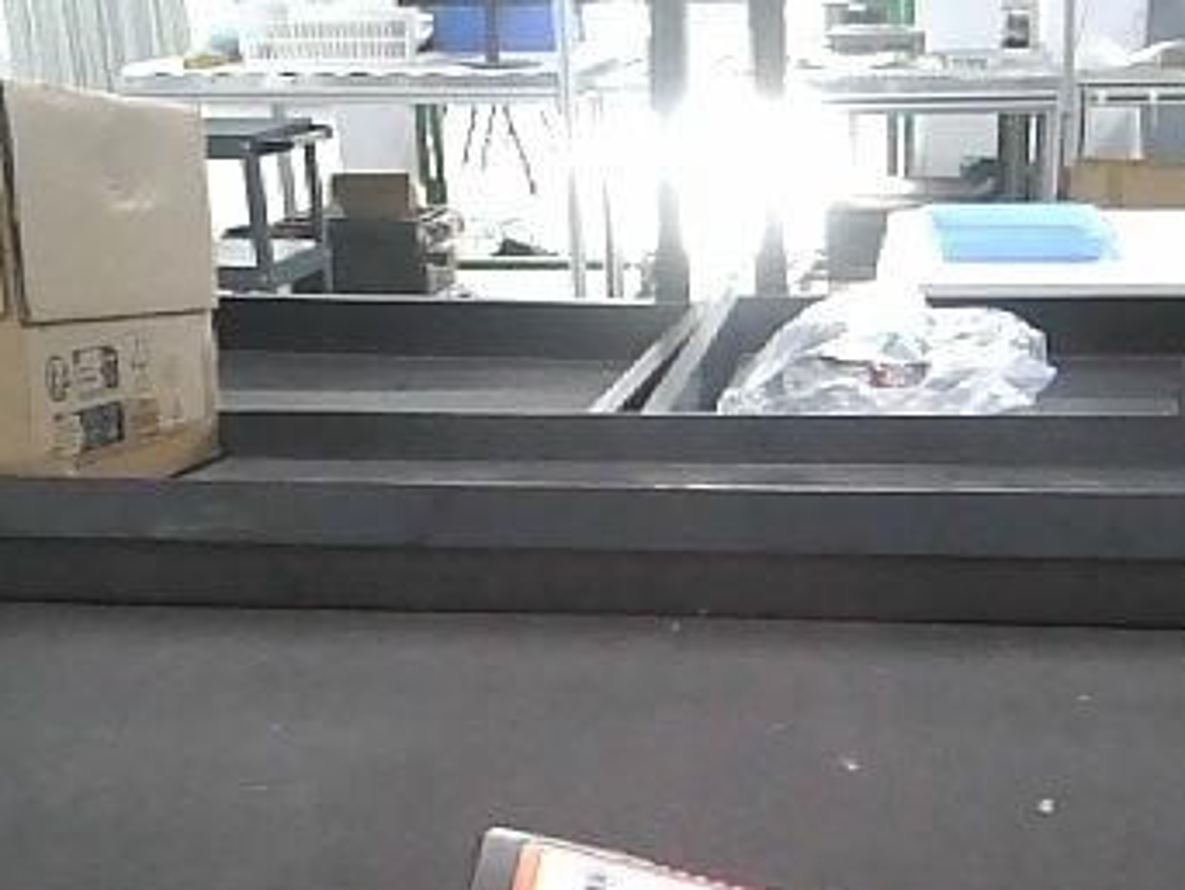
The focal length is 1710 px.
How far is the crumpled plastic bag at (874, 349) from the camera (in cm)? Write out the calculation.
True size ≈ 27.2 cm
Opposite edges: (764, 349), (1044, 349)
Apparent size = 1044 - 764 = 280 px
Distance = focal length × true size / apparent size = 1710 × 27.2 / 280 = 166.1 cm
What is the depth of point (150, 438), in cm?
115.1
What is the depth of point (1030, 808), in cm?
74.8
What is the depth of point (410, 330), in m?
1.891
